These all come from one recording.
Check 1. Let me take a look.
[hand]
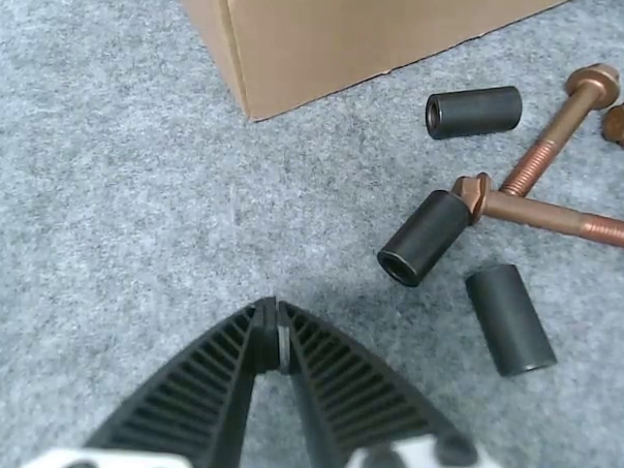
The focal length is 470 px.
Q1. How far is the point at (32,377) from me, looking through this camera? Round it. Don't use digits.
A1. sixteen centimetres

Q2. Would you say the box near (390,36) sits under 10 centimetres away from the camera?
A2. no

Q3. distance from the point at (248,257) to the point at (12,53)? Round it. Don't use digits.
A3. sixteen centimetres

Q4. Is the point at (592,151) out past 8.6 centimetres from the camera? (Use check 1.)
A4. yes

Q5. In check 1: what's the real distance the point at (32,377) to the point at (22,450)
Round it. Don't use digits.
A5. two centimetres

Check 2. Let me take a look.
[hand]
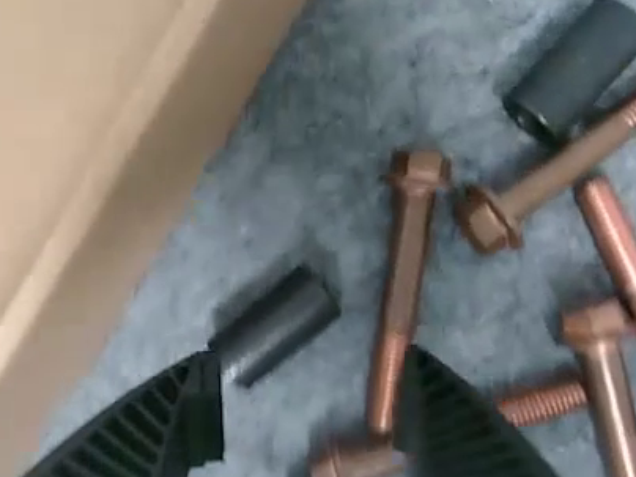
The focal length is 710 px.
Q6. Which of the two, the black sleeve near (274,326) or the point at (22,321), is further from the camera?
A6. the black sleeve near (274,326)

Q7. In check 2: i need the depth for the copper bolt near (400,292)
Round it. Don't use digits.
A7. nineteen centimetres

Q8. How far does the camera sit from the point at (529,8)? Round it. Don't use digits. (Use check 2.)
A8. twenty centimetres

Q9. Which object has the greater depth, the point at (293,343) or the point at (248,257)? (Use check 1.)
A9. the point at (248,257)

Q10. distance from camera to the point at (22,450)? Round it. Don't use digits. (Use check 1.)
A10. fifteen centimetres

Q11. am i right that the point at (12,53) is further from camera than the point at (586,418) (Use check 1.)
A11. yes

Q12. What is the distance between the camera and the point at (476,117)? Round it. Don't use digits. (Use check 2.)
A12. twenty centimetres

